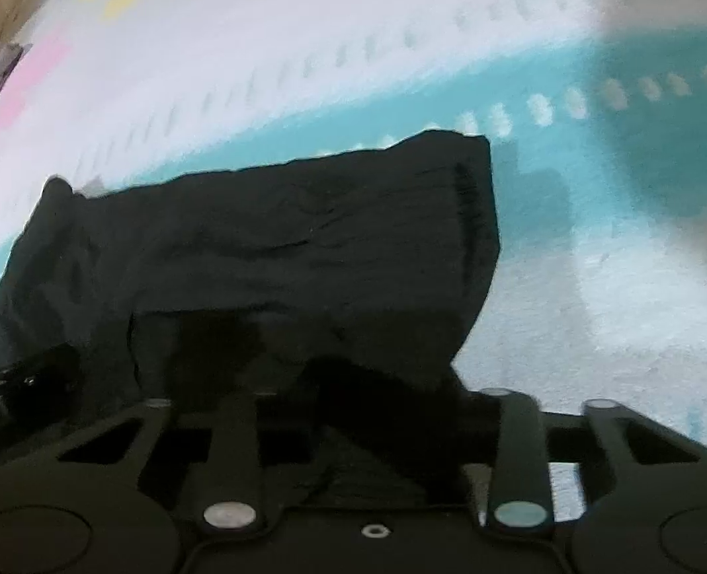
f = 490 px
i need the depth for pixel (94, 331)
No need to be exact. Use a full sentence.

From where the picture was taken, pixel (94, 331) is about 22 centimeters away.

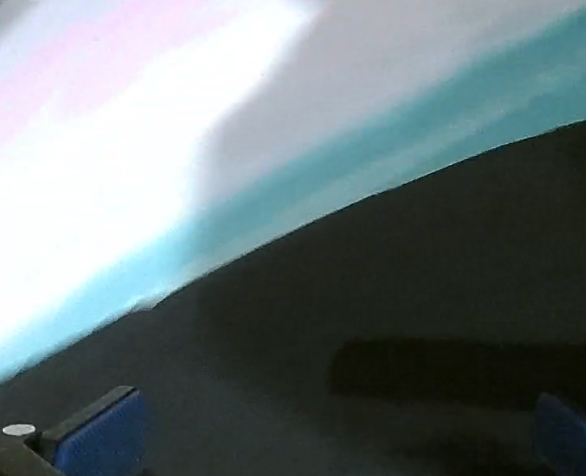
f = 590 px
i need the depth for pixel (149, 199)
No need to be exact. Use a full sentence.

From where the picture was taken, pixel (149, 199) is about 31 centimeters away.

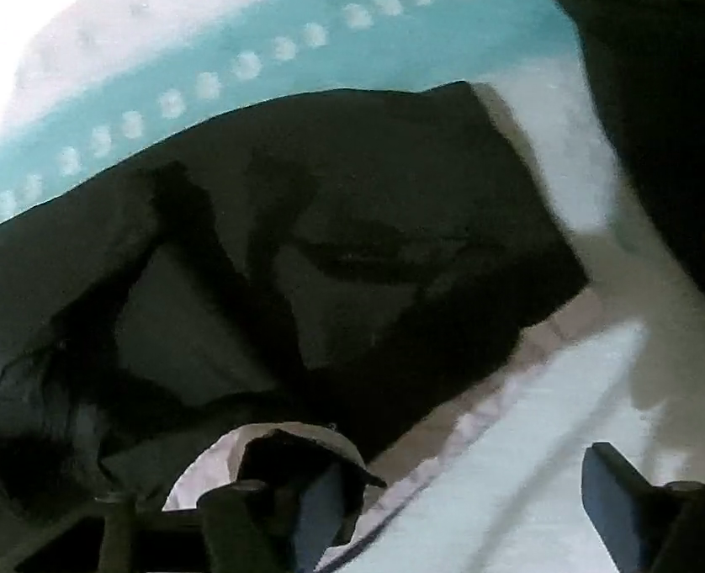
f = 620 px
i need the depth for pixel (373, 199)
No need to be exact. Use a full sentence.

From where the picture was taken, pixel (373, 199) is about 21 centimeters away.

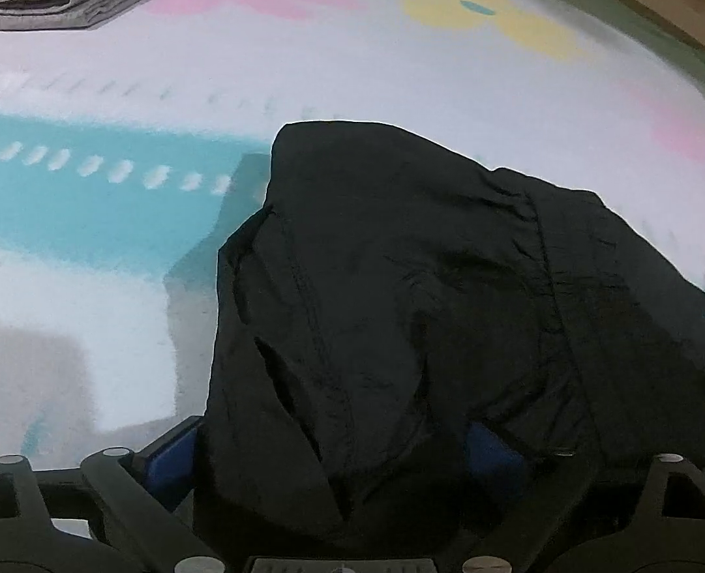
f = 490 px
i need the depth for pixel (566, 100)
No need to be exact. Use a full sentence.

From where the picture was taken, pixel (566, 100) is about 41 centimeters away.

